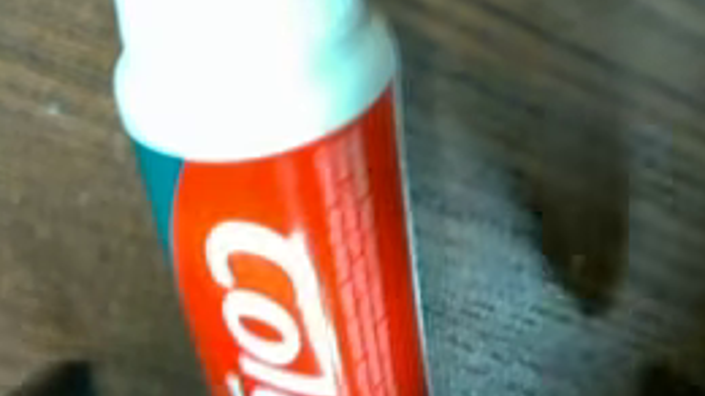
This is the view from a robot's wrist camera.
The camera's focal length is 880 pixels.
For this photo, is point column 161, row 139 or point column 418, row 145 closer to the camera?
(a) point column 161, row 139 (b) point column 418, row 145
a
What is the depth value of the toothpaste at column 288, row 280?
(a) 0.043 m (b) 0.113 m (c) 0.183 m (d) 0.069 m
d
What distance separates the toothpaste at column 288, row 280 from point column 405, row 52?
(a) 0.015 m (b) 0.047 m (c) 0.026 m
c
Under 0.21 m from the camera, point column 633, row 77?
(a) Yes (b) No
a
